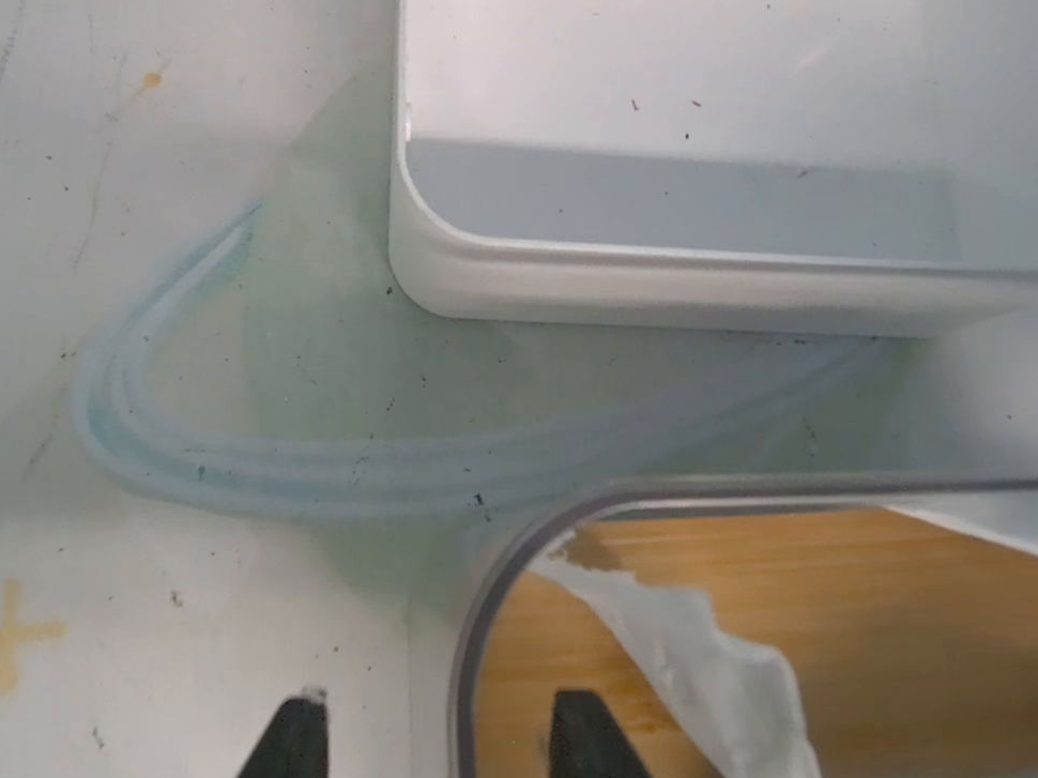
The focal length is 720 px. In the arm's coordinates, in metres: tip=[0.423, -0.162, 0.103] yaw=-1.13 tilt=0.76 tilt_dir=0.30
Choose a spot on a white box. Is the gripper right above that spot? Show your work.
White box: at (774, 97)
Going straight down, the gripper lands at: (393, 616)
Offset right in the image ≈ 0.120 m
Offset up in the image ≈ 0.144 m
Image right, in the arm's axes = (cos(yaw), sin(yaw)) = (cos(-1.13), sin(-1.13)) = (0.427, -0.904)
Image up, in the arm's axes = (-sin(yaw), cos(yaw)) = (0.904, 0.427)
Move = offset right × image right + offset up × image up = 0.120 × (0.427, -0.904) + 0.144 × (0.904, 0.427) = (0.181, -0.047) m
Target = tip + move = (0.423, -0.162) + (0.181, -0.047) = (0.604, -0.209) m
Length of the move = √(0.181² + (-0.047)²) = 0.187 m
Lined up (within 0.02 m)? 0.187 ≥ 0.02, so no
